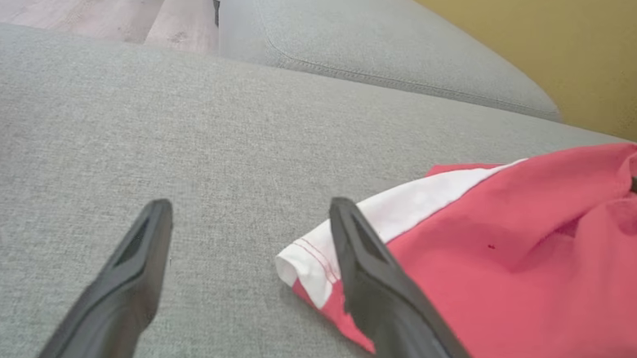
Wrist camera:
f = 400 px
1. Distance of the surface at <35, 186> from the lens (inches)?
6.6 inches
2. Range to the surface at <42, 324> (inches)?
4.9 inches
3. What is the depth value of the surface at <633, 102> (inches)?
28.8 inches
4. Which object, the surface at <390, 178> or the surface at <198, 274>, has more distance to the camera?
The surface at <390, 178>
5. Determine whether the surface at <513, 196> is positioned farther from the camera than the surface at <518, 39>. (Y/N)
N
